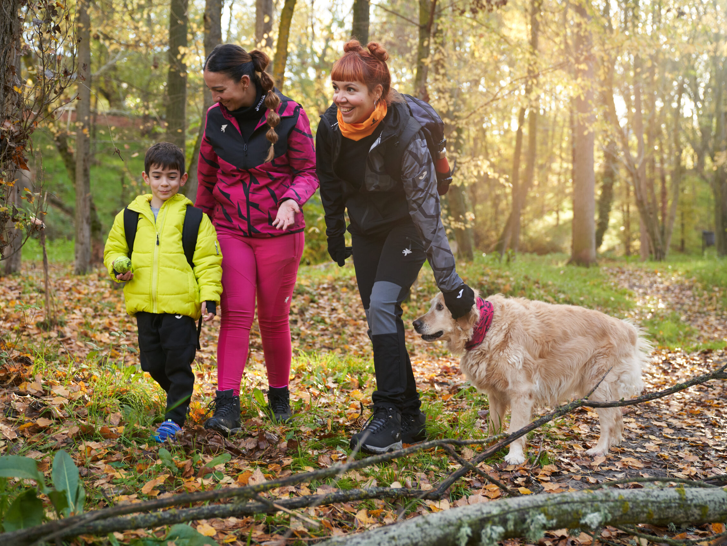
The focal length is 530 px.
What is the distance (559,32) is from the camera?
1272cm

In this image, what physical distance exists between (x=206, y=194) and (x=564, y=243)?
86.9 feet

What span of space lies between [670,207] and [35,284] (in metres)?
26.8

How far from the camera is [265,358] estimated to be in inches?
149

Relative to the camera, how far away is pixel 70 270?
1201 cm

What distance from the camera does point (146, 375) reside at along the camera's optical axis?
178 inches

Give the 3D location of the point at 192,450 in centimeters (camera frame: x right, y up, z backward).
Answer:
(-99, -102, -309)

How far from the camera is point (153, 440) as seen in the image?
3.18 meters

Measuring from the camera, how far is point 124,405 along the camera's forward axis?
11.8 ft

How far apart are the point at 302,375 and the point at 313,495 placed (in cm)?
314

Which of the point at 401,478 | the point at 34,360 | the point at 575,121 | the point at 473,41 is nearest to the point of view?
the point at 401,478

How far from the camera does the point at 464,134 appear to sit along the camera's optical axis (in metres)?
13.1

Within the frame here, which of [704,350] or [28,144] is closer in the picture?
[28,144]

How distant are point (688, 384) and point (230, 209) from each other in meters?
2.90

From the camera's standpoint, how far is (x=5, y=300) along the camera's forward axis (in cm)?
727

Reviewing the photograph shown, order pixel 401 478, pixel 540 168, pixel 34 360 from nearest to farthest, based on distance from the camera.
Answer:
pixel 401 478 < pixel 34 360 < pixel 540 168

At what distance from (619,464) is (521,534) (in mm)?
2128

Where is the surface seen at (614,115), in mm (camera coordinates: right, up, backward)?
(8731, 5478, -18272)

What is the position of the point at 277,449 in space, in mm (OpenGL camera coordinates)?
(-525, -1076, -3257)

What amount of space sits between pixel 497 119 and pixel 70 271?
11.1m

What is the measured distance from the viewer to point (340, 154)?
3344mm

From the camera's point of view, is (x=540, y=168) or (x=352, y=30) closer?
(x=352, y=30)

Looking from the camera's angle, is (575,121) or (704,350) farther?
(575,121)
